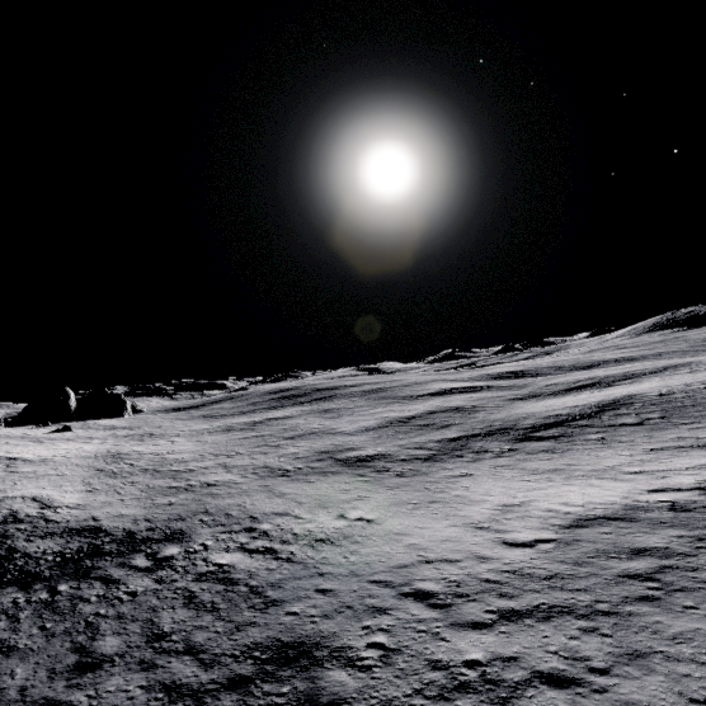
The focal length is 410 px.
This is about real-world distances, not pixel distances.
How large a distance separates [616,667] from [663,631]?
6.08ft

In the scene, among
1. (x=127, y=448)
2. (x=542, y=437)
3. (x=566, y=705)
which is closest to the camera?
(x=566, y=705)

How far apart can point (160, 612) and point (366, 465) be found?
17.9 m

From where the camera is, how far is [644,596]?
1078 centimetres

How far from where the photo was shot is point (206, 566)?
56.5ft

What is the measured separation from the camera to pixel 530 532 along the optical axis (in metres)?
15.8

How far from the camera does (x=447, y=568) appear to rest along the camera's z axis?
14.1m

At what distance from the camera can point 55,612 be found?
15.3 metres

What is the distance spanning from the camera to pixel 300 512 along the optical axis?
22.2m

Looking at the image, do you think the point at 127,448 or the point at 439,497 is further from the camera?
the point at 127,448

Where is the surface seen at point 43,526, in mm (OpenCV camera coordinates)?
(-18151, 10340, 23914)

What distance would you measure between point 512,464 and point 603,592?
48.4 ft

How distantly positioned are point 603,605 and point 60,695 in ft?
50.2

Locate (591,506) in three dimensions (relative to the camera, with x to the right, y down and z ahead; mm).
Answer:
(10523, 6841, 17329)

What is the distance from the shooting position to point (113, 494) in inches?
1145

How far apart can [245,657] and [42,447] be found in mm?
51029

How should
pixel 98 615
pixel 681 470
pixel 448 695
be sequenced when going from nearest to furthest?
1. pixel 448 695
2. pixel 98 615
3. pixel 681 470

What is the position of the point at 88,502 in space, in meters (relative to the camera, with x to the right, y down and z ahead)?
(-18.02, 10.35, 27.74)

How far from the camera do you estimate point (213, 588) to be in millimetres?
15406

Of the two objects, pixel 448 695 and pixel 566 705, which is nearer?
pixel 566 705

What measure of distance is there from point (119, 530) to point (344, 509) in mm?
12667

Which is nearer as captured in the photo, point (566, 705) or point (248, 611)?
point (566, 705)

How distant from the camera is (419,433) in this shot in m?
39.3
